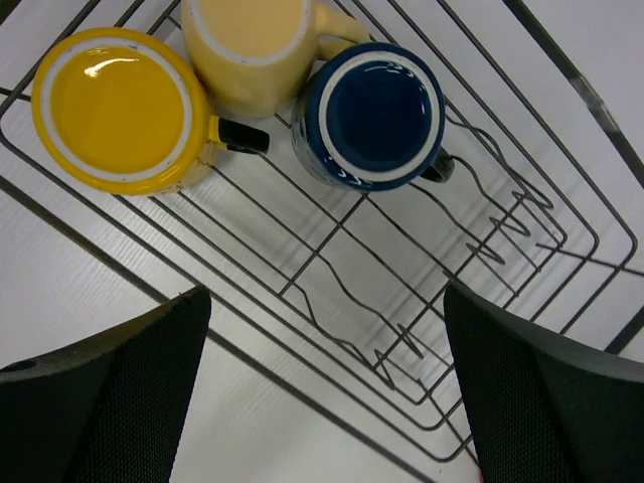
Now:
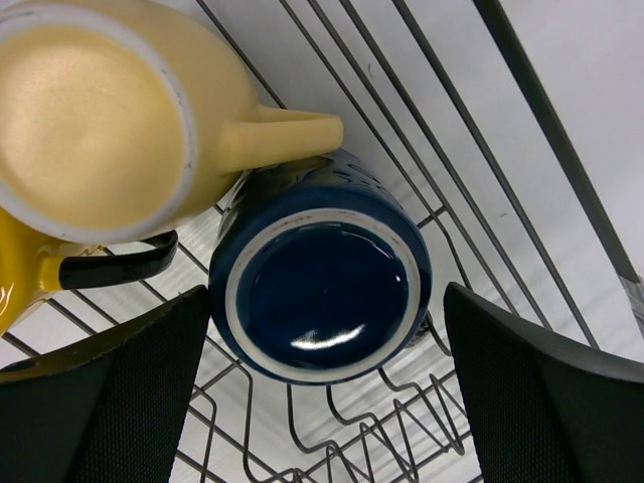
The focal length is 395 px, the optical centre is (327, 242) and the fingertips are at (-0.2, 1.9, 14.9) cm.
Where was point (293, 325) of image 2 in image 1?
[357, 145]
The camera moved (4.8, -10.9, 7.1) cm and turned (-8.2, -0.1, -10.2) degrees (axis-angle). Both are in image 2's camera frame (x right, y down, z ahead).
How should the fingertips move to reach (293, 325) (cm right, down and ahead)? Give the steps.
Same point in image 1: (357, 145)
Lens distortion: small
With the camera's turn undone = (357, 145) rotated by (8.2, 0.1, 10.2) degrees = (382, 90)
Disparity in y = 90 − 325 = -235 px
Pixels from centre = 90 − 242 = -152 px
Depth = (focal length × move down − pixels from centre × move ahead) ÷ disparity = (395 × (-10.9) − (-152) × 7.1) ÷ (-235) = (-4305.5 − (-1079.2)) ÷ (-235) = -3226.3 ÷ (-235) = 13.7 cm
Right of the camera = (x − centre x) × depth ÷ focal length = (293 − 327) × 13.7 ÷ 395 = -1.2 cm
Down from the camera = (y − centre y) × depth ÷ focal length = (325 − 242) × 13.7 ÷ 395 = 2.9 cm
From the fingertips = (right, down, depth) − fingertips = (-1.2, 2.9, 13.7) − (-0.2, 1.9, 14.9) = (-1.0, 1.0, -1.2) cm
Between the fingers? yes
